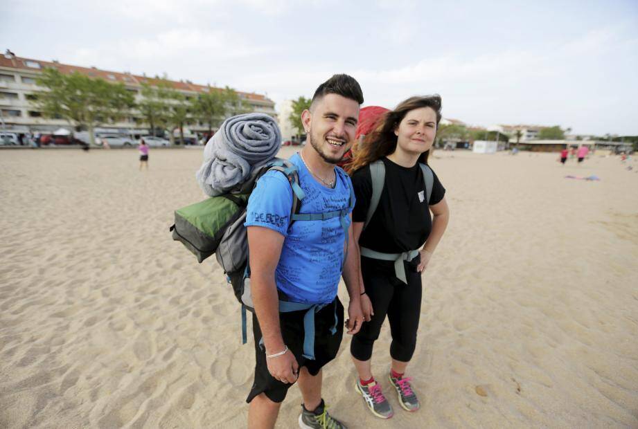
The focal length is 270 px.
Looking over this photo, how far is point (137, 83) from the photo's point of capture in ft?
147

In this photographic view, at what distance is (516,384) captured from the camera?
240cm

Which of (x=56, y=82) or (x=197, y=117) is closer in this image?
(x=56, y=82)

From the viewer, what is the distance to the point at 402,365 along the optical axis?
7.16 feet

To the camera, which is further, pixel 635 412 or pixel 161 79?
pixel 161 79

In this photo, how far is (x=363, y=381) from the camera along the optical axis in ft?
7.18

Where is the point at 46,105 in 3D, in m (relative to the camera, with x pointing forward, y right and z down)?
(27.62, -27.44, -10.97)

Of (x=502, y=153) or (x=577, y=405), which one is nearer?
(x=577, y=405)

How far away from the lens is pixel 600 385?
7.77 feet

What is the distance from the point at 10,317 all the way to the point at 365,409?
385 centimetres

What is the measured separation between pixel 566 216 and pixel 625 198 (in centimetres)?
508

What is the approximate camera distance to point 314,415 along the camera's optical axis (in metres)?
1.94

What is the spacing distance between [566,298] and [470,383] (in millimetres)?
2385

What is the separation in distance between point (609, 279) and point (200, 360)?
18.8 feet

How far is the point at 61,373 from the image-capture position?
7.77 ft

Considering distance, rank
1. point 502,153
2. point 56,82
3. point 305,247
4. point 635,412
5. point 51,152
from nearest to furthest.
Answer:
point 305,247 < point 635,412 < point 51,152 < point 56,82 < point 502,153

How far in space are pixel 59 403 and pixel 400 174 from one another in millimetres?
3078

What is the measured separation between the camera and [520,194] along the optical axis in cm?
1065

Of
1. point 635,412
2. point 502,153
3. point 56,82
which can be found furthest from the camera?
point 502,153

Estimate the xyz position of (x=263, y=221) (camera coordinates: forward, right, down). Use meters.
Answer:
(1.12, -0.23, 0.03)

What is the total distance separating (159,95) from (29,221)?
34.1m

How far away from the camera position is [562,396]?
2289 millimetres

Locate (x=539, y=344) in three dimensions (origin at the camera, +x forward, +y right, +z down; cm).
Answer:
(286, 229, 136)
